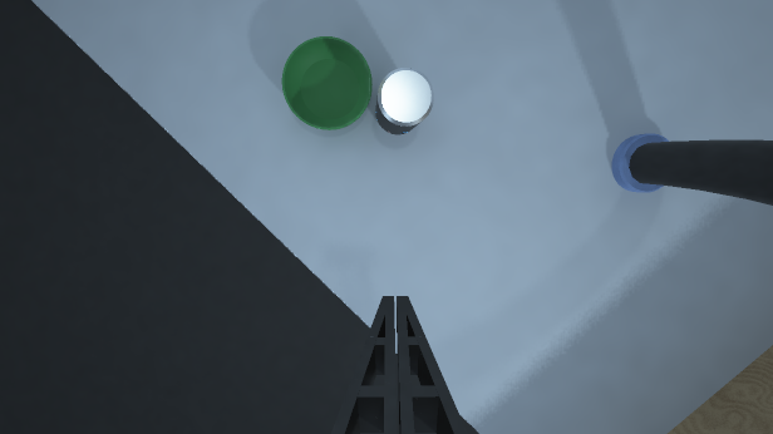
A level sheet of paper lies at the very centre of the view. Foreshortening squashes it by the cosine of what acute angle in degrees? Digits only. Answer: 9
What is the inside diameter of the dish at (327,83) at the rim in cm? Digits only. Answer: 11.6
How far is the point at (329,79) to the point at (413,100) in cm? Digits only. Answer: 16.8
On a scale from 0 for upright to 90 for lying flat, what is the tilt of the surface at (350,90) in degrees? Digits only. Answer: 90
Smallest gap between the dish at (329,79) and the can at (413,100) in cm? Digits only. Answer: 1.0
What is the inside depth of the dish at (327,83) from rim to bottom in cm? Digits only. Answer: 3.6
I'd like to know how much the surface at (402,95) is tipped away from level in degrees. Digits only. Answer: 0
